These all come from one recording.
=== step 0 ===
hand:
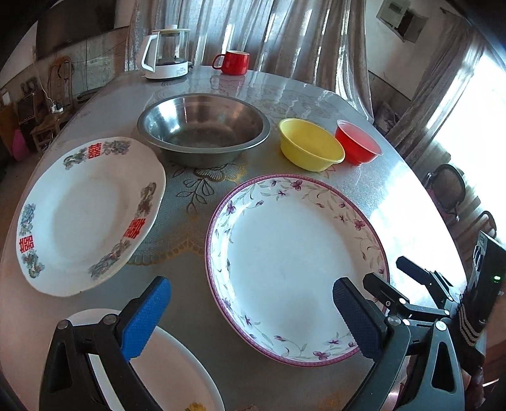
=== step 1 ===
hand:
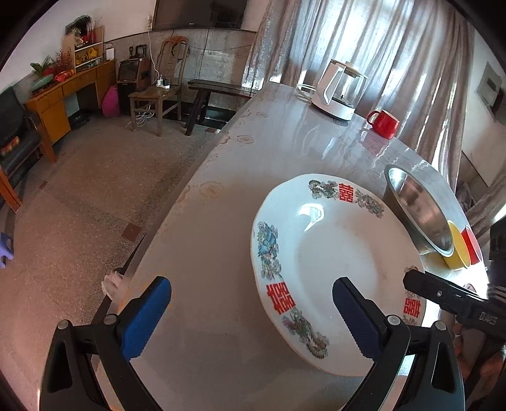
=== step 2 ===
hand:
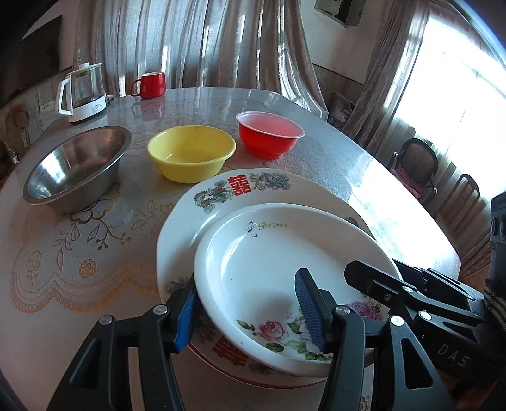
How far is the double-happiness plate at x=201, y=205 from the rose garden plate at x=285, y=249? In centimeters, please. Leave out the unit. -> 7.8
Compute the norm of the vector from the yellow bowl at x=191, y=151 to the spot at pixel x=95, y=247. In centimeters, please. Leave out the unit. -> 19.0
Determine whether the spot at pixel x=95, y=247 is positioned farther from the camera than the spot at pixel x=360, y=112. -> nope
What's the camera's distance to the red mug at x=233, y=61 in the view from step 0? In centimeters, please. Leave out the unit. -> 47.8
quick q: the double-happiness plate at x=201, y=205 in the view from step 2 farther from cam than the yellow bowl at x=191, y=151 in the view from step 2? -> nope
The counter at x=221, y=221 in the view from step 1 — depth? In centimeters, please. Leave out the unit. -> 18.2
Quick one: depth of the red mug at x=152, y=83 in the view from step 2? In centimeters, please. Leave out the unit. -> 43.9
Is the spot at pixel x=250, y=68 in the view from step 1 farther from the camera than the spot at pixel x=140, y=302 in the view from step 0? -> yep
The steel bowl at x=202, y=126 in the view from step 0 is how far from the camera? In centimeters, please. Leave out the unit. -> 27.1
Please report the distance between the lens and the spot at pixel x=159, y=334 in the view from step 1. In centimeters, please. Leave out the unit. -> 11.2
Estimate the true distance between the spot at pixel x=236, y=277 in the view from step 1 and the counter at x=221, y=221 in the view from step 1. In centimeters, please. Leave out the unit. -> 5.6
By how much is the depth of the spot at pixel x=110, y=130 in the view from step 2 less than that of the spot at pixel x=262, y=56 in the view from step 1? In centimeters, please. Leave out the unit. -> 100.8
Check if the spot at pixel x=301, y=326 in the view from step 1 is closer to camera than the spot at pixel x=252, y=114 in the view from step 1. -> yep
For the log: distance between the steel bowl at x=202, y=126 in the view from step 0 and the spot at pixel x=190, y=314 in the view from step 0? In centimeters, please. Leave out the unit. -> 26.0
